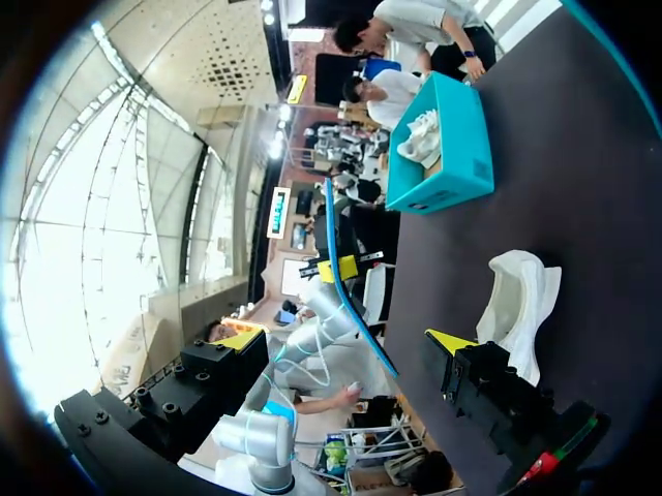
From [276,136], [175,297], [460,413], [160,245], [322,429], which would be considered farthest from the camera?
[276,136]

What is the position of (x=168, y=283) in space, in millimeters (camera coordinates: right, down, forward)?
(-4427, 734, 4072)

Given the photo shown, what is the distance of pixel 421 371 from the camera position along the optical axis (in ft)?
1.902

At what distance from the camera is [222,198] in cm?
588.3

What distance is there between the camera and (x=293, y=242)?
24.009 ft

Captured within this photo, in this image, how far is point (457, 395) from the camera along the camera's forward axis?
6.8 centimetres

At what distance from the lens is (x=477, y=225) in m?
0.433

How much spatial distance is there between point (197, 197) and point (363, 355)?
20.103 feet

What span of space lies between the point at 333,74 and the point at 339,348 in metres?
6.693

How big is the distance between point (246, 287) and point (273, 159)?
4.664 metres

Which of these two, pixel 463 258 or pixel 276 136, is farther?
pixel 276 136

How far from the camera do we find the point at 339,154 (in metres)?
4.652

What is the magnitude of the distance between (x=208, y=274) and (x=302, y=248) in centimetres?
327.1

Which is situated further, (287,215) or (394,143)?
(287,215)

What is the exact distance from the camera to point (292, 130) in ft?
19.697

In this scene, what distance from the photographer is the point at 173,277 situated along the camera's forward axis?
427.0cm

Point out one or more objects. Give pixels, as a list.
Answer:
- insole (334, 245)
- shoe (518, 300)

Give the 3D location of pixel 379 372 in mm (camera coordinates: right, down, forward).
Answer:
(170, 600, 981)
